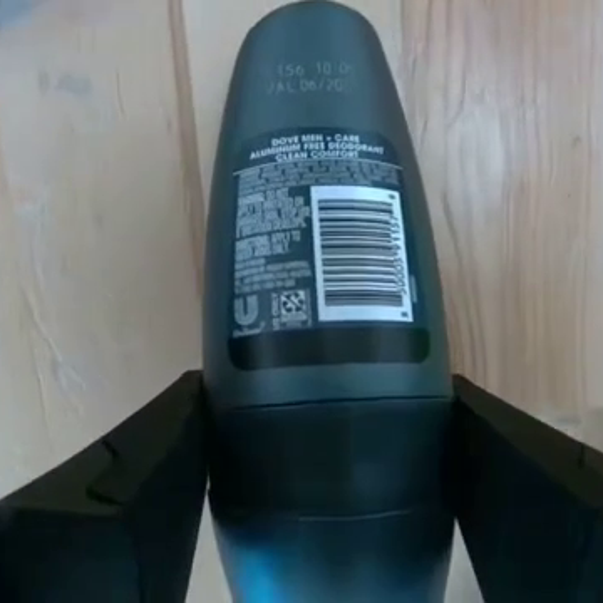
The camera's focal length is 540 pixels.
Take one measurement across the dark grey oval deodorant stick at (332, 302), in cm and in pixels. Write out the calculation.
True size ~ 4.0 cm
Opposite edges: (206, 304), (442, 301)
Size in pixels = sqrt((442 - 206)**2 + (304 - 301)**2) = 236 px
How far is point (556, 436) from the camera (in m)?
0.077
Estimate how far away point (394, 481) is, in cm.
8.1
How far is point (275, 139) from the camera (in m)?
0.091
